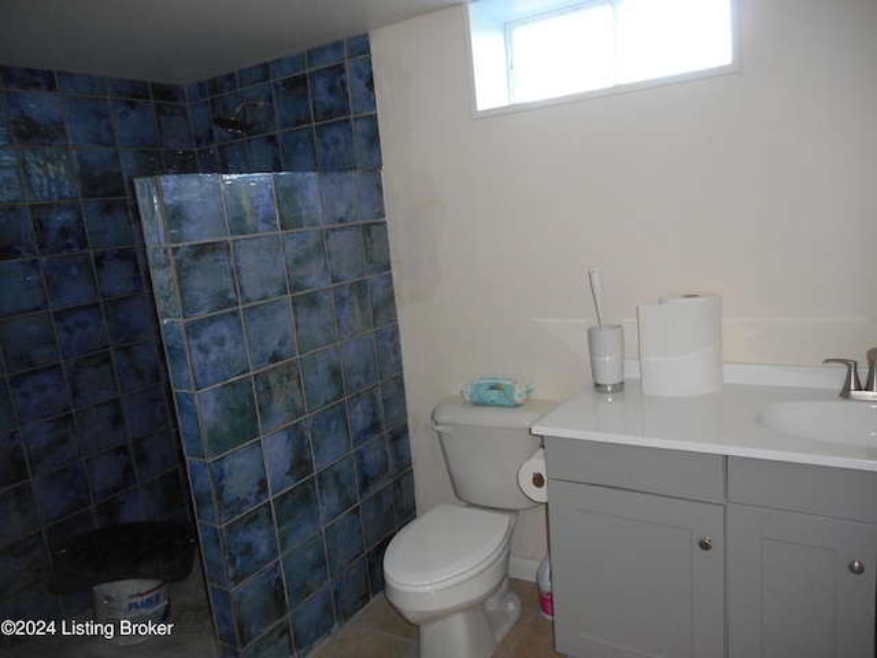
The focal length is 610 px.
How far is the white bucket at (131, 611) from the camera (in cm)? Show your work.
Opposite edges: (94, 608), (169, 608)
Real span ≈ 26.7 cm
Span in pixels = 169 - 94 = 75 px
Depth = focal length × real span / span in pixels = 610 × 26.7 / 75 = 217.2 cm
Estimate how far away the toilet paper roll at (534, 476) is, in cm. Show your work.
Opposite edges: (539, 447), (542, 504)
Real span ≈ 17.5 cm
Span in pixels = √((542 - 539)² + (504 - 447)²) = 57 px
Depth = focal length × real span / span in pixels = 610 × 17.5 / 57 = 187.3 cm
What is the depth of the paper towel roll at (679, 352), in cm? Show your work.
Opposite edges: (679, 295), (679, 397)
Real span ≈ 29.5 cm
Span in pixels = 397 - 295 = 102 px
Depth = focal length × real span / span in pixels = 610 × 29.5 / 102 = 176.4 cm
